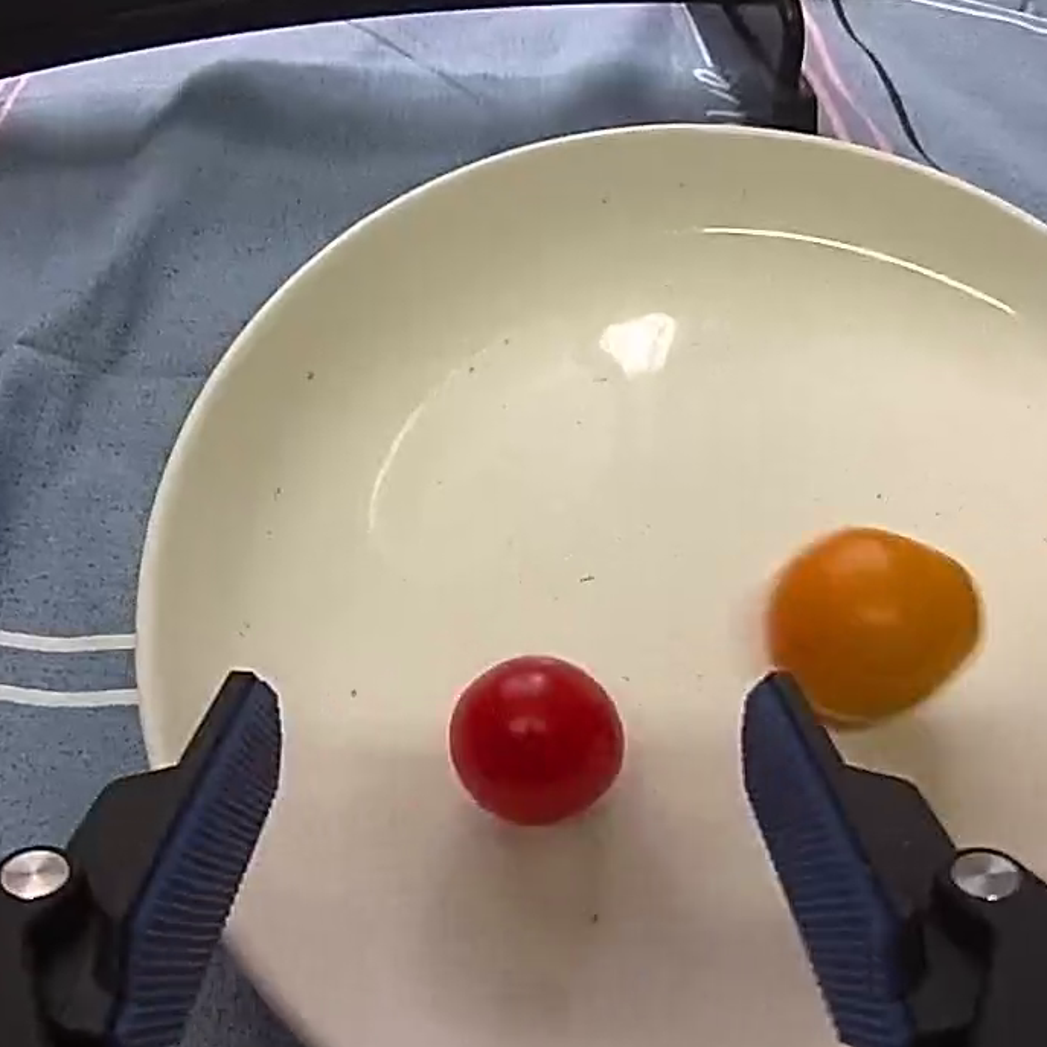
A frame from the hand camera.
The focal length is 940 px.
Input: Seen by the camera, which item is not farther right, the red tomato seen at (534,733) or the small orange fruit seen at (872,616)?
Output: the red tomato
Input: Exchanging the red tomato seen at (534,733) with the small orange fruit seen at (872,616), does the red tomato seen at (534,733) travel toward the image's right or left side?
Output: right
